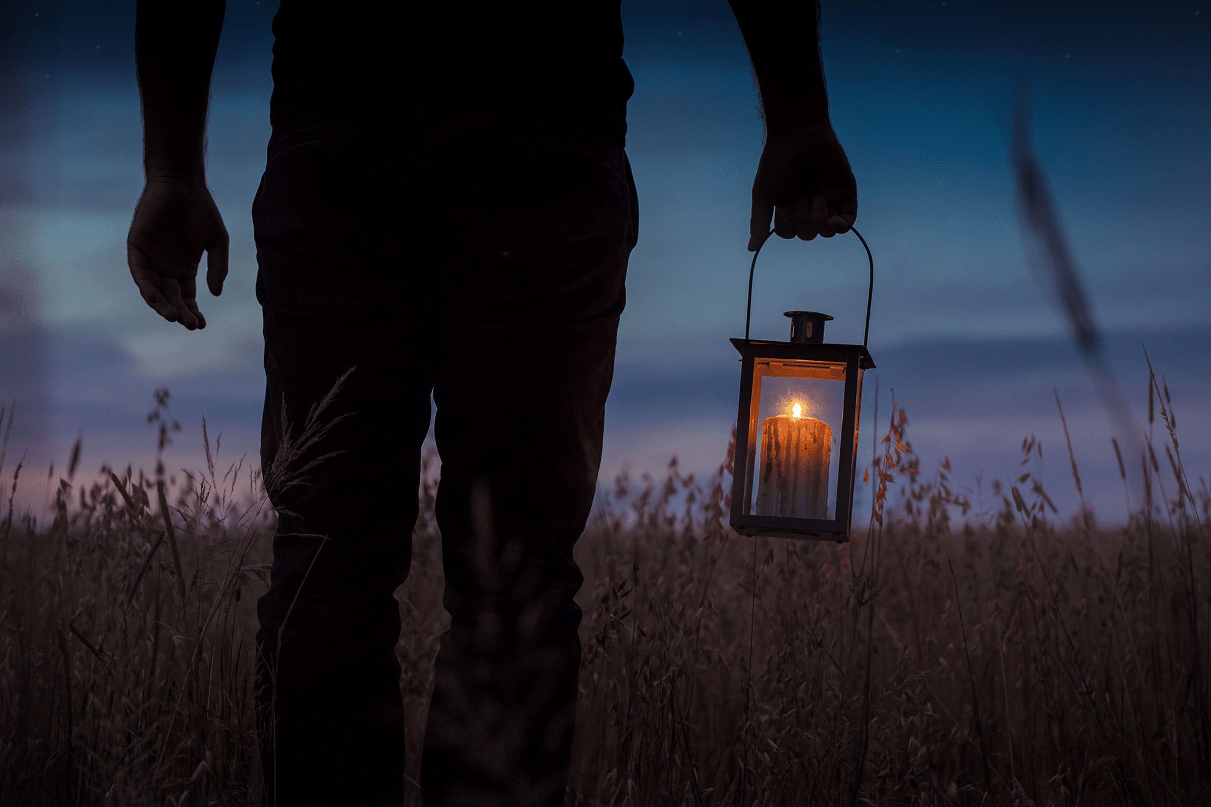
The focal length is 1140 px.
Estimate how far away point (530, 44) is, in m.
1.072
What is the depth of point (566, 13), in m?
1.097
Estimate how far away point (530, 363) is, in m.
1.069
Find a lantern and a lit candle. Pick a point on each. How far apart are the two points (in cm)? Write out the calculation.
Lantern: at (797, 428), depth ~ 129.2 cm
Lit candle: at (795, 466), depth ~ 126.9 cm
Gap in the image plane ~ 4.2 cm
Depth gap = 129.2 - 126.9 = 2.3 cm
Distance = sqrt(gap in the image plane**2 + depth gap**2) = sqrt(4.2**2 + 2.3**2) = 4.8 cm
